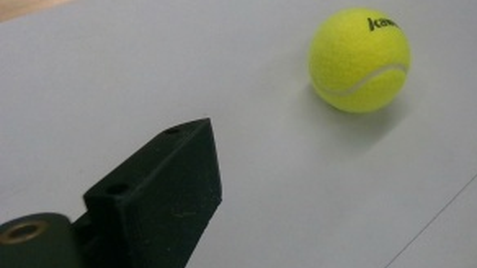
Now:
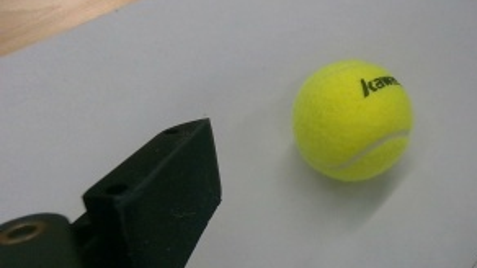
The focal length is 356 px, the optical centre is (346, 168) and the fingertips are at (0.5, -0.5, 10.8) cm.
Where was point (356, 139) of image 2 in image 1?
[362, 65]
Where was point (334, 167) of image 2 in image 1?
[342, 92]
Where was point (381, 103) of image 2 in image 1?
[384, 37]
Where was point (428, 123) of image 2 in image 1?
[425, 79]
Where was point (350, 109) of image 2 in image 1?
[358, 39]
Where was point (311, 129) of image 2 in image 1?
[324, 58]
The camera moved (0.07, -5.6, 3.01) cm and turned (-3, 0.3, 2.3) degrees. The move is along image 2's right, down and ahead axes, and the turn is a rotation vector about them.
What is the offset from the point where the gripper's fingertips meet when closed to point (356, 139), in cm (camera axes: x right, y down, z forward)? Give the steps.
Match in image 1: (362, 65)
Lens distortion: small
Corrected for the turn = (362, 65) rotated by (3, -0.3, -2.3) degrees = (356, 44)
Shift in y = 44 - 139 = -95 px
Pixels from centre = 44 - 168 = -124 px
Depth = (focal length * move down - pixels from centre * move ahead) / shift = (356 * (-5.6) - (-124) * 3.01) / (-95) = (-1993.6 - (-373.24)) / (-95) = -1620.36 / (-95) = 17.1 cm
Right of the camera = (x - centre x) * depth / focal length = (356 - 346) * 17.1 / 356 = 0.5 cm
Down from the camera = (y - centre y) * depth / focal length = (139 - 168) * 17.1 / 356 = -1.4 cm
From the fingertips = (right, down, depth) - fingertips = (0.5, -1.4, 17.1) - (0.5, -0.5, 10.8) = (0.0, -0.9, 6.3) cm
Would closing now pinch that exact spot? no
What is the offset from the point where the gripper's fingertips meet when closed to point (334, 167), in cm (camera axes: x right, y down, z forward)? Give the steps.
Match in image 1: (342, 92)
Lens distortion: small
Corrected for the turn = (342, 92) rotated by (3, -0.3, -2.3) degrees = (337, 73)
Shift in y = 73 - 167 = -94 px
Pixels from centre = 73 - 168 = -95 px
Depth = (focal length * move down - pixels from centre * move ahead) / shift = (356 * (-5.6) - (-95) * 3.01) / (-94) = (-1993.6 - (-285.95)) / (-94) = -1707.65 / (-94) = 18.2 cm
Right of the camera = (x - centre x) * depth / focal length = (334 - 346) * 18.2 / 356 = -0.6 cm
Down from the camera = (y - centre y) * depth / focal length = (167 - 168) * 18.2 / 356 = -0.1 cm
From the fingertips = (right, down, depth) - fingertips = (-0.6, -0.1, 18.2) - (0.5, -0.5, 10.8) = (-1.1, 0.4, 7.4) cm
Would closing now pinch that exact spot? no
